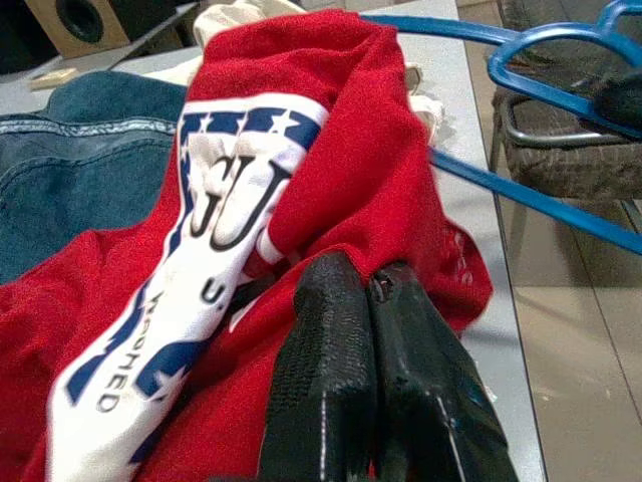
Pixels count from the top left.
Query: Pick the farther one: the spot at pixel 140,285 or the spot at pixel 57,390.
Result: spot at pixel 140,285
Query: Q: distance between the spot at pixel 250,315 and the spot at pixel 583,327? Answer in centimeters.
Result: 107.2
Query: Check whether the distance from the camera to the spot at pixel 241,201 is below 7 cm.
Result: no
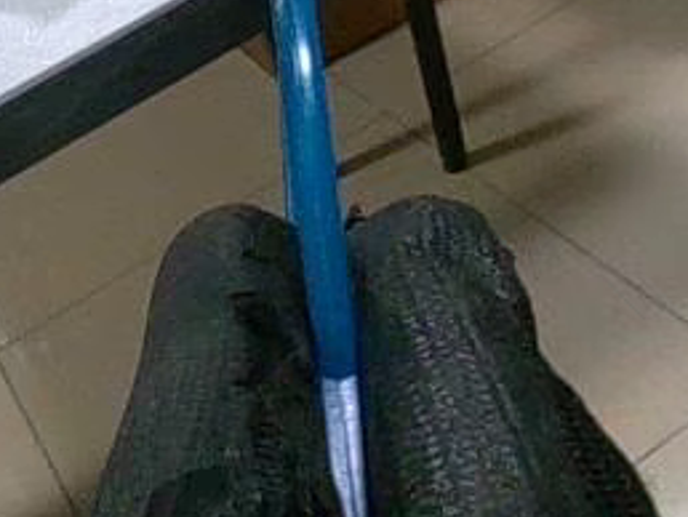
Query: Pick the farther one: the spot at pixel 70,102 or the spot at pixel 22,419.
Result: spot at pixel 22,419
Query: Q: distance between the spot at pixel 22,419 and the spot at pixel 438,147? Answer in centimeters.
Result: 55.7
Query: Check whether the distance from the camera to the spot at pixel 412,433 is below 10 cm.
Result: yes
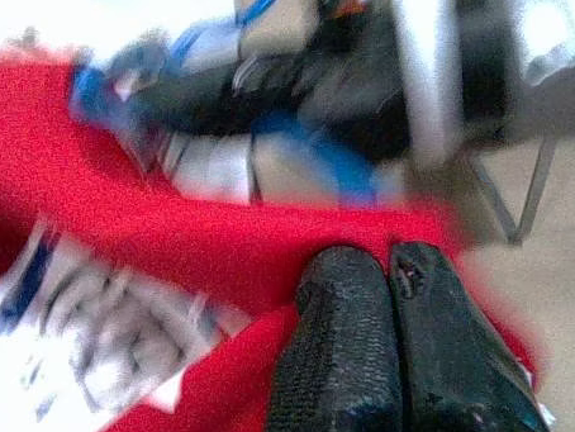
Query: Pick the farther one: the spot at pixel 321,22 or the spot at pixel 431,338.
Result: spot at pixel 321,22
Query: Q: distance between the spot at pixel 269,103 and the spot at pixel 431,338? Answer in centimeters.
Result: 15.0
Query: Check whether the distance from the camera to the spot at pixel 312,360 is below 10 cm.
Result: yes
